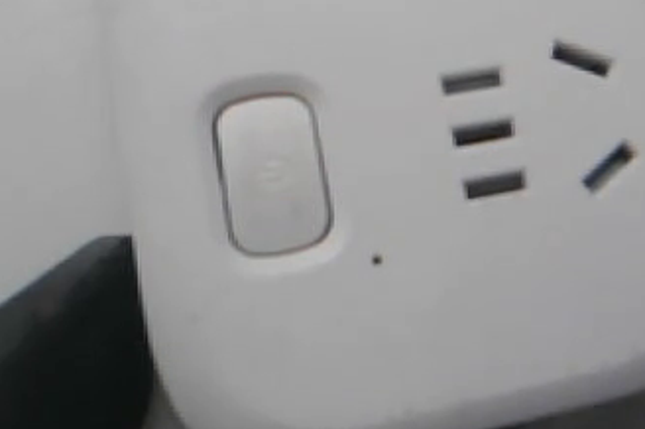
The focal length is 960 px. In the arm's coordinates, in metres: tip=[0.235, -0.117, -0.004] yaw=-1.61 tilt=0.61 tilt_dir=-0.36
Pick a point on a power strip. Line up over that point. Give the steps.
Power strip: at (437, 317)
Going straight down, the gripper lands at: (446, 352)
Gap right in the picture ≈ -0.007 m
Gap up in the picture ≈ 0.005 m
Picture right, in the arm's axes = (cos(yaw), sin(yaw)) = (cos(-1.61), sin(-1.61)) = (-0.039, -0.999)
Picture up, in the arm's axes = (-sin(yaw), cos(yaw)) = (0.999, -0.039)
Move = gap right × picture right + gap up × picture up = -0.007 × (-0.039, -0.999) + 0.005 × (0.999, -0.039) = (0.005, 0.007) m
Goal = tip + move = (0.235, -0.117) + (0.005, 0.007) = (0.240, -0.110) m
Distance to move = √(0.005² + 0.007²) = 0.009 m
Lined up before the move (within 0.02 m)? 0.009 < 0.02, so yes
